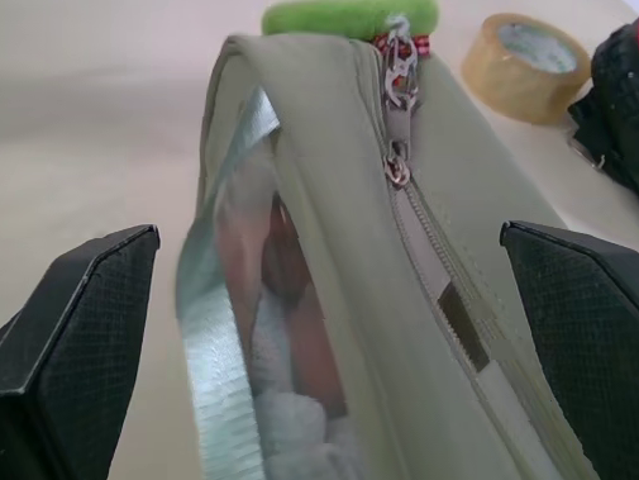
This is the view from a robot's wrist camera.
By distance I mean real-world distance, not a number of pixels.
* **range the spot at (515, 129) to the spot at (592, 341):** 0.412 metres
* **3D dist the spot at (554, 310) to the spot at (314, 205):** 0.069 metres
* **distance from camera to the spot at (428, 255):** 0.138 metres
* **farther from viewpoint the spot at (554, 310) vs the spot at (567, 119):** the spot at (567, 119)
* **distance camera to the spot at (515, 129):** 0.451 metres
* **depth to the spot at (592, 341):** 0.077 metres
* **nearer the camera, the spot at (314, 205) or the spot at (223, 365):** the spot at (314, 205)
